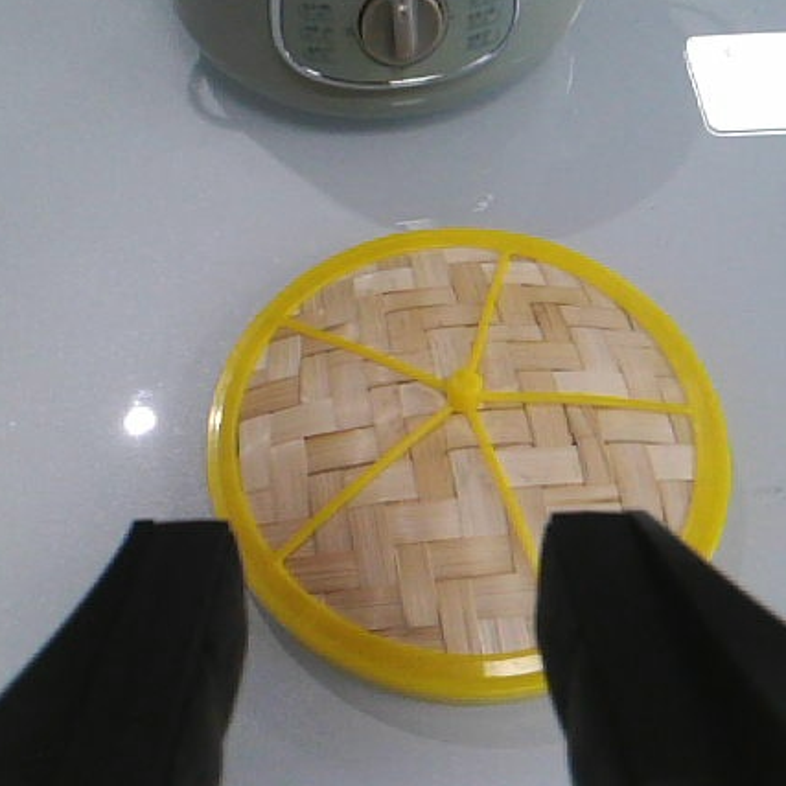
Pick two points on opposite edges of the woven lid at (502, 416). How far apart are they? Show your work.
True size ≈ 21.9 cm
Edge pixels: (269, 606), (646, 300)
Apparent size = sqrt((646 - 269)^2 + (606 - 300)^2) = 486 px
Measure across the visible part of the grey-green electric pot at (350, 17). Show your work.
True size ≈ 21.4 cm
Edge pixels: (181, 16), (573, 16)
Apparent size = 573 - 181 = 392 px
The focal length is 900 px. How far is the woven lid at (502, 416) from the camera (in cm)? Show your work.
Distance from the camera = focal length * true size / apparent size = 900 * 21.9 / 486 = 40.6 cm
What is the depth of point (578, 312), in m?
0.415
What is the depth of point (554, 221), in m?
0.481
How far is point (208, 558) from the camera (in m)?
0.101
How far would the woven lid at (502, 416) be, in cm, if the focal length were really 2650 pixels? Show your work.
Distance from the camera = focal length * true size / apparent size = 2650 * 21.9 / 486 = 119.4 cm
